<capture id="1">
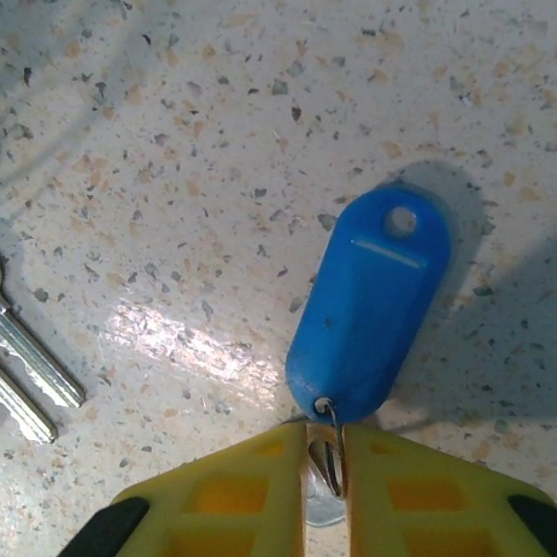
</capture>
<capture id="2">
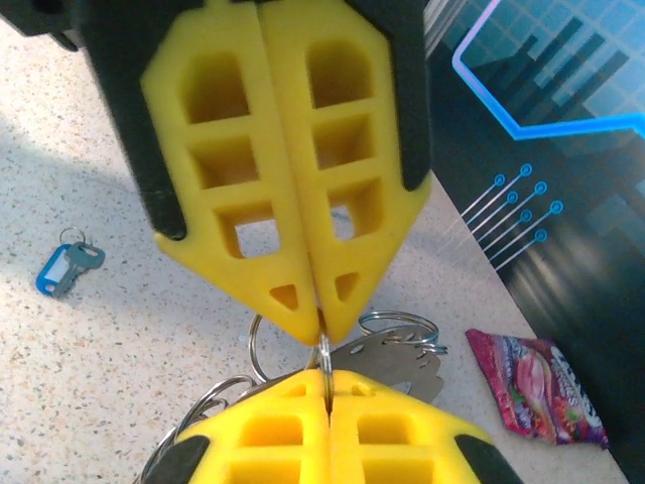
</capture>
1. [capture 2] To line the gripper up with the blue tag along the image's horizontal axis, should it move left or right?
Left.
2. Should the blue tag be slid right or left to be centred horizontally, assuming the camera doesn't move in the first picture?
Left.
